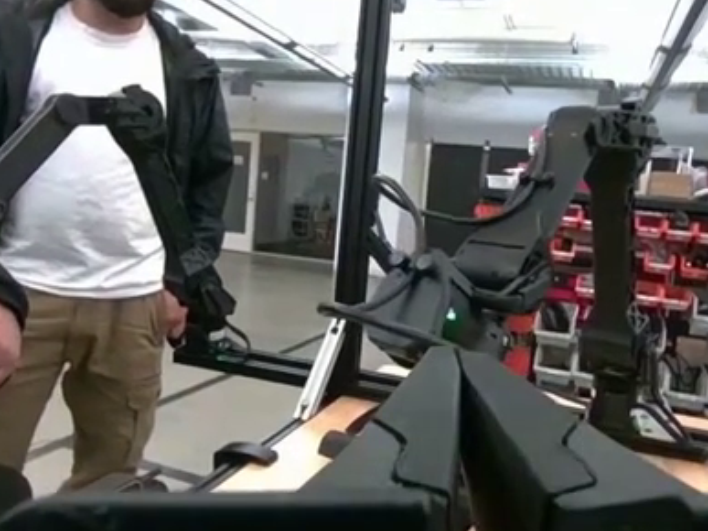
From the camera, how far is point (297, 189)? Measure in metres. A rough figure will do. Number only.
4.97
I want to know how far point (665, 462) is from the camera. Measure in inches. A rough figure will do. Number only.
26
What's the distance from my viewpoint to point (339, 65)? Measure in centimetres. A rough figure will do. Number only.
471
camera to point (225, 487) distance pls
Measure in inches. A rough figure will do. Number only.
22
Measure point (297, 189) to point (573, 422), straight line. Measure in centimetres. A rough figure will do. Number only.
497
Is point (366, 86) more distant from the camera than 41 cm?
Yes
